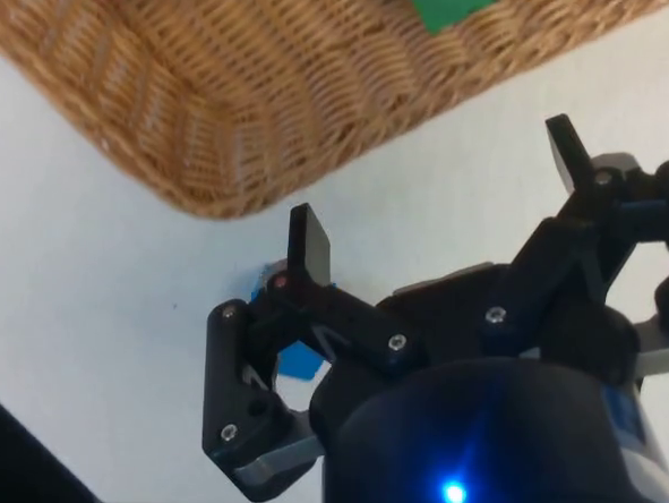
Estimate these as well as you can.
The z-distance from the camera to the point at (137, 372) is 51.3 centimeters.
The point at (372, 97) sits 31.8 centimeters from the camera.
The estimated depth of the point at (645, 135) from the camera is 38.4 centimeters.
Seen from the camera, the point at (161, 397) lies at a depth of 53.1 centimeters.
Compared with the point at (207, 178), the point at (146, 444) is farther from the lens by 22.7 centimeters.
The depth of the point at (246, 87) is 34.9 centimeters.
